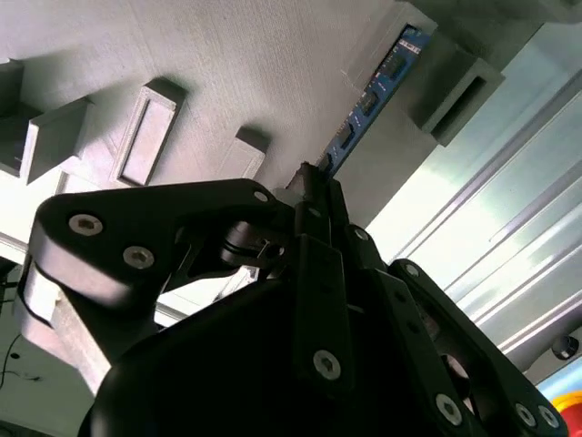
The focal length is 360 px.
1. Of the grey tray at 228,55 and the spot at 154,275, which sits deeper in the scene?
Probably the grey tray at 228,55.
2. Verify: the spot at 461,166 has smaller depth from the camera than the spot at 580,332.
Yes.
3. What distance separates the spot at 213,171 from the camera?
Its depth is about 0.195 m.
4. How far into the scene is the spot at 232,146, counting from the camera?
0.177 m or so.
